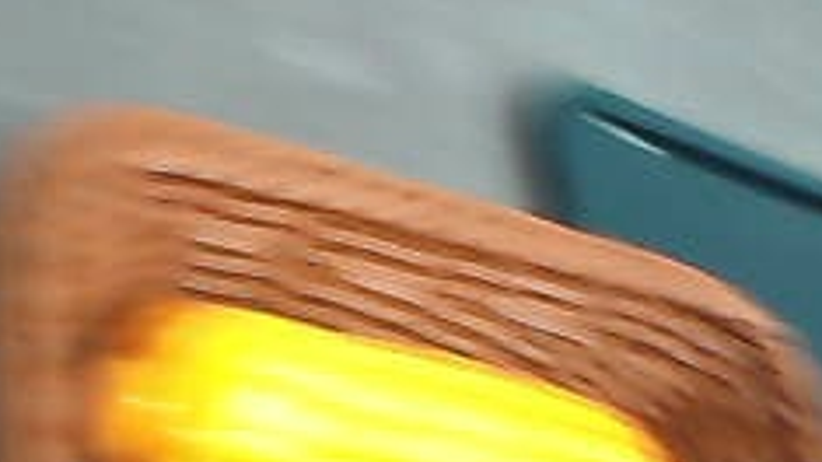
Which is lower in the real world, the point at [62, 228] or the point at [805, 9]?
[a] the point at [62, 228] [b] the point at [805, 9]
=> b
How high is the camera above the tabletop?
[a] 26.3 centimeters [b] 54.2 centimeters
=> a
